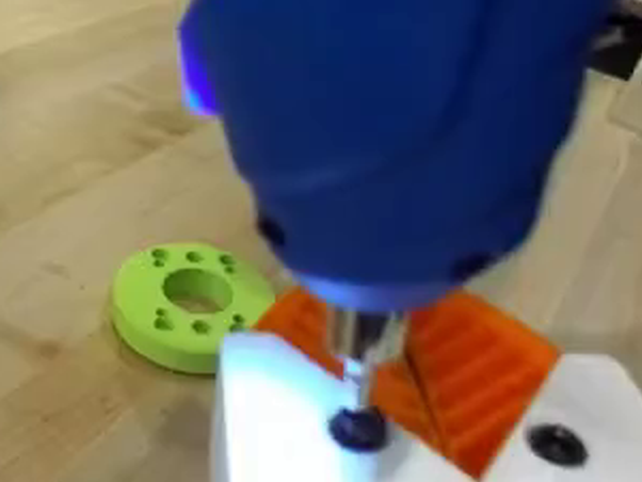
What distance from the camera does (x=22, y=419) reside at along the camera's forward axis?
12.51 inches

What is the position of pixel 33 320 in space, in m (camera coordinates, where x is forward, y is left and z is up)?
(0.363, 0.140, -0.039)

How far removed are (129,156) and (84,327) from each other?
0.162 metres

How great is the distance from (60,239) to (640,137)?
0.532 metres

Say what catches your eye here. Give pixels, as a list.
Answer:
- screw (359, 429)
- thick dark-blue screwdriver handle (414, 45)

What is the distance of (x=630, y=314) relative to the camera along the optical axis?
0.510m

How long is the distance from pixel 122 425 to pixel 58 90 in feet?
0.991

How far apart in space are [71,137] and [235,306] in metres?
0.197

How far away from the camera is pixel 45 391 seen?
13.08 inches

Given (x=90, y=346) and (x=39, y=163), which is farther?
(x=39, y=163)

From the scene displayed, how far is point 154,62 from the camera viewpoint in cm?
61.2

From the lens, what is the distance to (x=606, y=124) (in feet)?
2.419

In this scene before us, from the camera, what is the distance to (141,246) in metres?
0.429

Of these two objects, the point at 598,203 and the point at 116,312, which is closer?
the point at 116,312

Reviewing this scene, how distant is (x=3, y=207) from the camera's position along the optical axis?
422mm

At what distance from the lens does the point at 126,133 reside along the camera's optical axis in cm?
51.8

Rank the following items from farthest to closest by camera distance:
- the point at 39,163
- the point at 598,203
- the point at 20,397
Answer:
the point at 598,203 → the point at 39,163 → the point at 20,397

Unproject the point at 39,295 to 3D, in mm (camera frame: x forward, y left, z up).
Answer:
(377, 142, -28)
